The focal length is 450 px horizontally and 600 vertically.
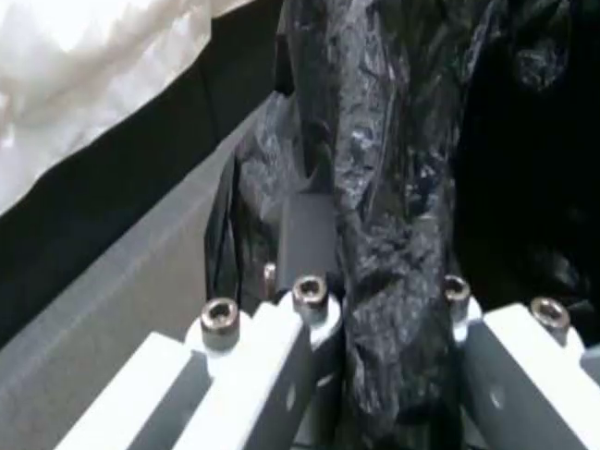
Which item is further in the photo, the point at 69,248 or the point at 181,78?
the point at 181,78

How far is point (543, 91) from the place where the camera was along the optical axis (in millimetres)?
174

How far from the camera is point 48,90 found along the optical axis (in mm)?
335

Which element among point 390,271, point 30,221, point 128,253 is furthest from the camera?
point 128,253

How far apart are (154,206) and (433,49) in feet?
1.427

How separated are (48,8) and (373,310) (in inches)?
12.69

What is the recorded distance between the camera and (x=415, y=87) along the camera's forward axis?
0.102 m

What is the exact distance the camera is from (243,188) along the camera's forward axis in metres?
0.151

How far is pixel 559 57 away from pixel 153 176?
1.343 ft

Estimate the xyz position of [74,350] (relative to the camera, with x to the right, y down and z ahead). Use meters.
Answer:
(-0.196, 0.081, 0.400)

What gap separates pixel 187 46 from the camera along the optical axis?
43.7 centimetres

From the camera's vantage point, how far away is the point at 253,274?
14.4cm

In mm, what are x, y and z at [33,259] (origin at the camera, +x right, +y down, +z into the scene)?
(-221, 21, 379)

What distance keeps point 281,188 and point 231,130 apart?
1.565 feet

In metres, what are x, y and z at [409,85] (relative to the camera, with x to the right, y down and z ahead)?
(0.025, -0.024, 0.101)

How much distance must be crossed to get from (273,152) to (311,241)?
41 mm

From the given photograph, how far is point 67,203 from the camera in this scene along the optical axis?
400mm

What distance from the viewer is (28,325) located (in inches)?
15.13

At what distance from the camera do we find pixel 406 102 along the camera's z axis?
0.100 m

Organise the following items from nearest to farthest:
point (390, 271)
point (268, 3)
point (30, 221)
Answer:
1. point (390, 271)
2. point (30, 221)
3. point (268, 3)

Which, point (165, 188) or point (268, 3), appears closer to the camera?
point (165, 188)

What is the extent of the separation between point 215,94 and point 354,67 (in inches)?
19.08
